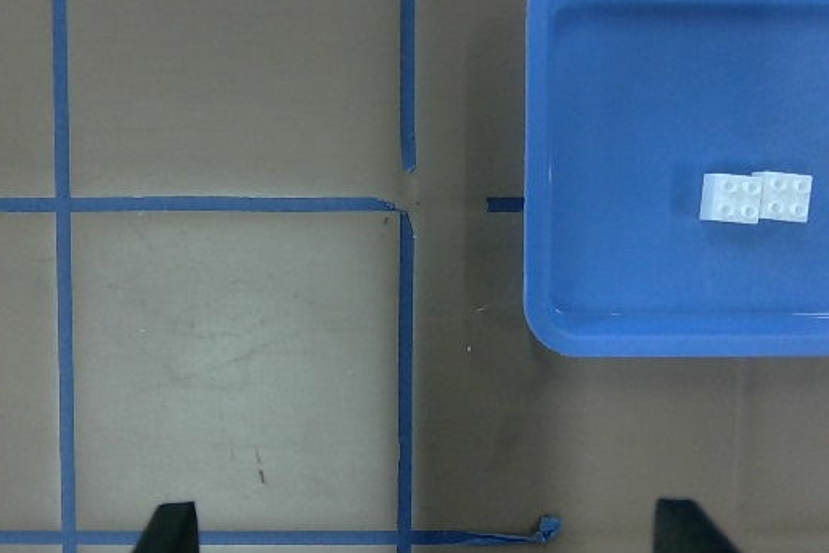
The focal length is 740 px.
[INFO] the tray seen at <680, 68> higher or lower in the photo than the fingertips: Higher.
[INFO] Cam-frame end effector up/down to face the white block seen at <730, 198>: Up.
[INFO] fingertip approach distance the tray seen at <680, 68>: 37.3 cm.
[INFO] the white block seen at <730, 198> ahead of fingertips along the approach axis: 35.0 cm.
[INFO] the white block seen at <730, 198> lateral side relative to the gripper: Right.
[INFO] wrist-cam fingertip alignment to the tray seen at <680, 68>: 19.7 cm to the right, 13.6 cm up.
